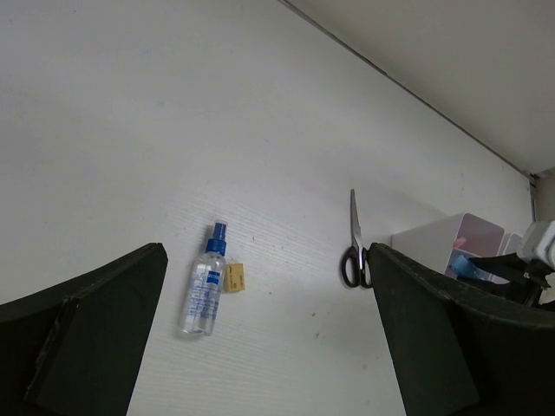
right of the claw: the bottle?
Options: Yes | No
No
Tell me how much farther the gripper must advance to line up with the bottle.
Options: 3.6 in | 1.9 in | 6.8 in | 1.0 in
3.6 in
